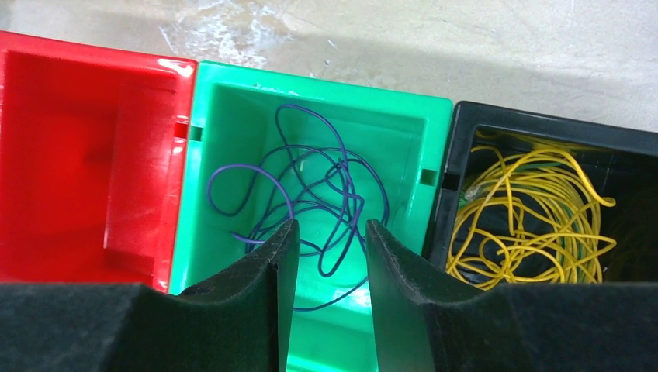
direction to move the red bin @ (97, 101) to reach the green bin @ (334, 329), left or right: right
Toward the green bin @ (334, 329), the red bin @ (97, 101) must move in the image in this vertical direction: down.
